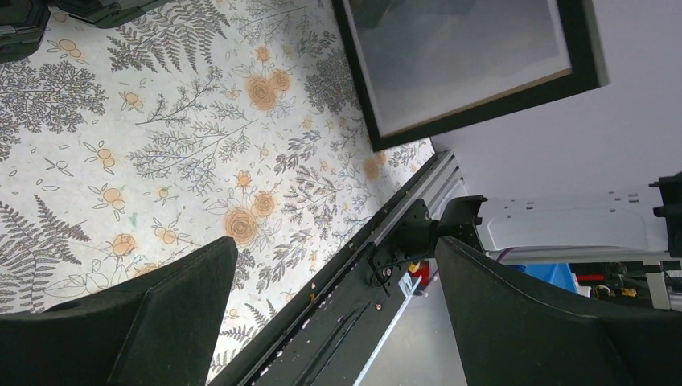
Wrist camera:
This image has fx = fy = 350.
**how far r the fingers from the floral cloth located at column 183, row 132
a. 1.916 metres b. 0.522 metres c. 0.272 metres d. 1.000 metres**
c

